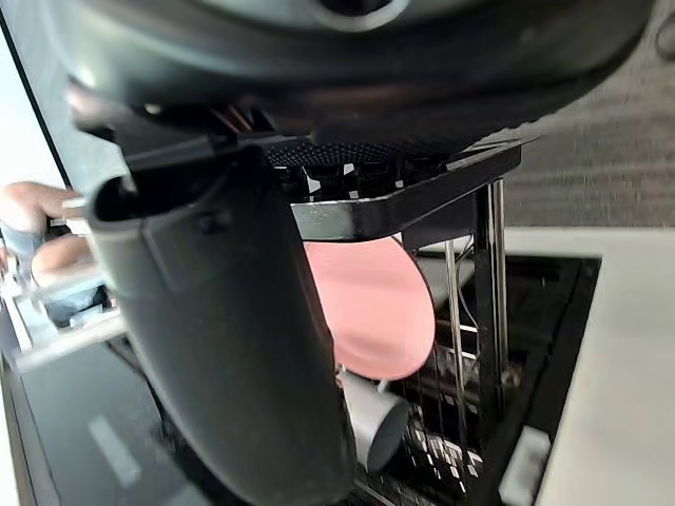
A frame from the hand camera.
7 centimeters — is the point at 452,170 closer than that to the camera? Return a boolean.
false
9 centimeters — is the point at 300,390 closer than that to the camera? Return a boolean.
true
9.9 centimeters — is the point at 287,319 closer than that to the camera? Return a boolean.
true
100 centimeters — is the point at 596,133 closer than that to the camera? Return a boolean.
true
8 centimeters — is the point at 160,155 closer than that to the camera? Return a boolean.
true
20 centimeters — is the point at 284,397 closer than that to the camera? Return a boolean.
true
